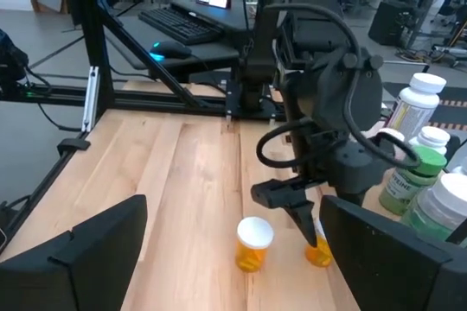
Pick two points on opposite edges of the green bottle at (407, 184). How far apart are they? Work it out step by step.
Actual size: about 10.2 cm
Edges: (388, 209), (434, 151)
Size in the image = sqrt((434 - 388)^2 + (209 - 151)^2) = 74 px
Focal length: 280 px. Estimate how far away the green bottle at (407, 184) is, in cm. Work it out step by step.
Depth = focal length * actual size / size in the image = 280 * 10.2 / 74 = 38.6 cm
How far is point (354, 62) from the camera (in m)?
0.248
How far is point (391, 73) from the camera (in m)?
3.323
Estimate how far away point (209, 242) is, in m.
0.415
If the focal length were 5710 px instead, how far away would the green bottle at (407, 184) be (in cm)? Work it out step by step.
Depth = focal length * actual size / size in the image = 5710 * 10.2 / 74 = 787.1 cm
